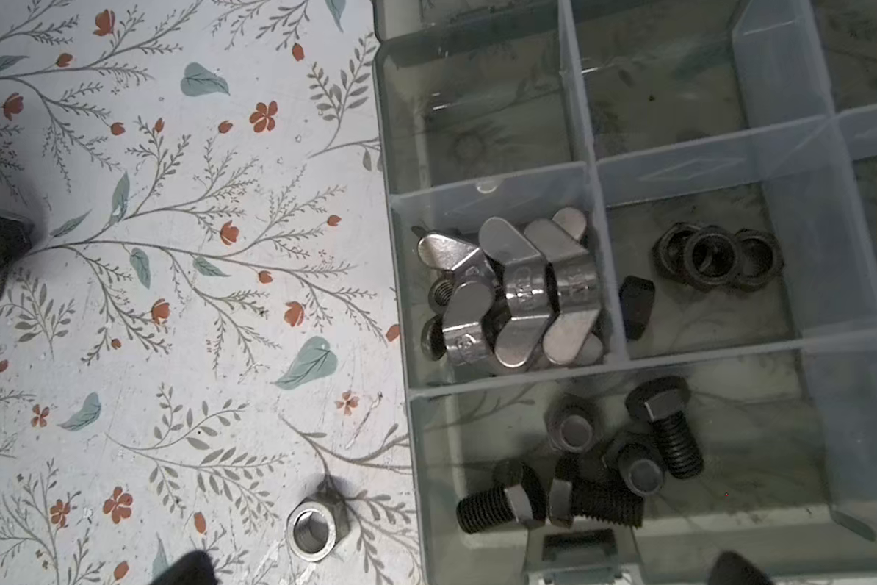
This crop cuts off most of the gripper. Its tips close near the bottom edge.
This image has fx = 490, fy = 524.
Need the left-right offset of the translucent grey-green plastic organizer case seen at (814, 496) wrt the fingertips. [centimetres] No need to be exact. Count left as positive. -14
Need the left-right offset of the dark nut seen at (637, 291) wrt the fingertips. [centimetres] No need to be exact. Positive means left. -7
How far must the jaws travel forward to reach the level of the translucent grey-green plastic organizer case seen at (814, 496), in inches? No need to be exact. 3
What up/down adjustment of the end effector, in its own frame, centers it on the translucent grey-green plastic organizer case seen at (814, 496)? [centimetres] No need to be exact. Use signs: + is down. 6
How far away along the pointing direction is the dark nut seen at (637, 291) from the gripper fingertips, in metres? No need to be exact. 0.11
